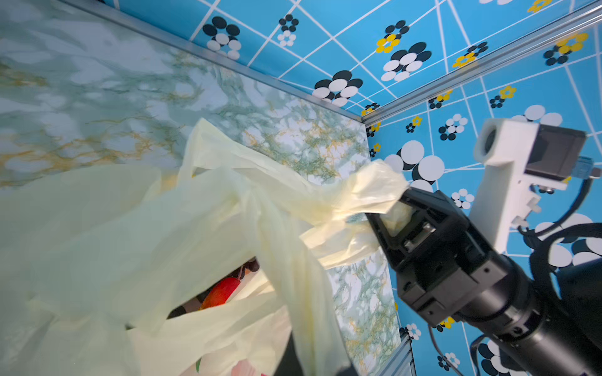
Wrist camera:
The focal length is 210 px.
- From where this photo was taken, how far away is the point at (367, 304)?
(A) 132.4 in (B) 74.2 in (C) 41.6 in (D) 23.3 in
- D
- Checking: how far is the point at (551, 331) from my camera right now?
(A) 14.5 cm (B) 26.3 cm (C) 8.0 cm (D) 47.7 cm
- A
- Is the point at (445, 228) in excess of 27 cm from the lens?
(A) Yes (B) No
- B
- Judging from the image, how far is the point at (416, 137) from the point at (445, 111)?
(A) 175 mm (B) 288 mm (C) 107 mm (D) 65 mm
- C
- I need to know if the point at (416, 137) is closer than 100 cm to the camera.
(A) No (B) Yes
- B
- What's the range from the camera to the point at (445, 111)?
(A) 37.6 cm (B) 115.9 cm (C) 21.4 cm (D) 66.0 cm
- D
